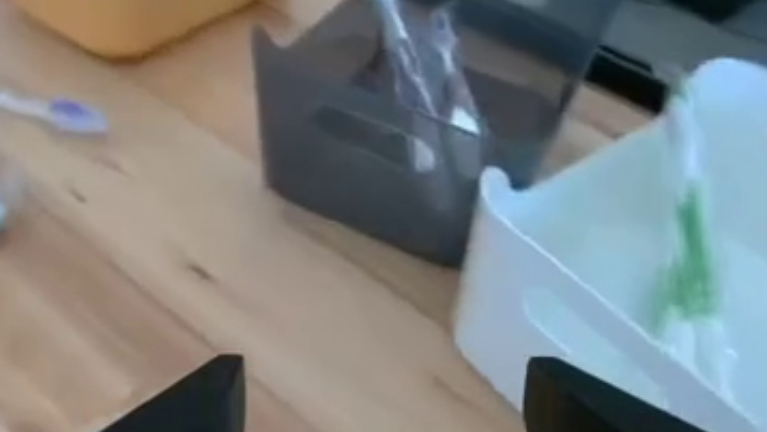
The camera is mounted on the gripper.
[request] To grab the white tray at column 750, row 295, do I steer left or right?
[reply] right
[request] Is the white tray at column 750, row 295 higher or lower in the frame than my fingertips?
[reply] higher
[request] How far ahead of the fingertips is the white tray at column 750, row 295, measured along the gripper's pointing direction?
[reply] ~21.8 centimetres
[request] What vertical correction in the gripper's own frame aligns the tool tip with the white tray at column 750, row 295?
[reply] down 7.8 centimetres
